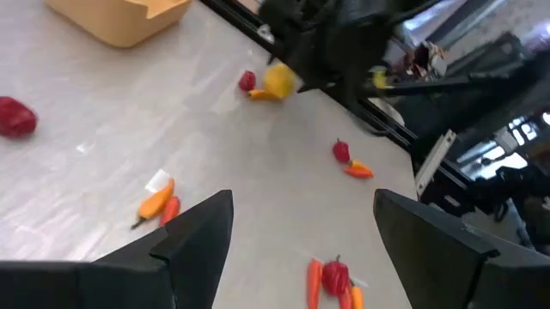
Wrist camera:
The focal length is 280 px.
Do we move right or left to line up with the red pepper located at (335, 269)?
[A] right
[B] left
A
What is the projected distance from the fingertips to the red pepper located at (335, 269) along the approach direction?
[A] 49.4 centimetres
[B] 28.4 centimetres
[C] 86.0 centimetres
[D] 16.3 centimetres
D
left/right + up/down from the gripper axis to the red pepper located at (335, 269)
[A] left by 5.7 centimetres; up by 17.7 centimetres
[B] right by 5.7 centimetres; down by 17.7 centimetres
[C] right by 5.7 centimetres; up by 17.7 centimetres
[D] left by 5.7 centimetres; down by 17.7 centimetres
B
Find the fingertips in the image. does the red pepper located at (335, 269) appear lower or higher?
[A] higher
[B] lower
B
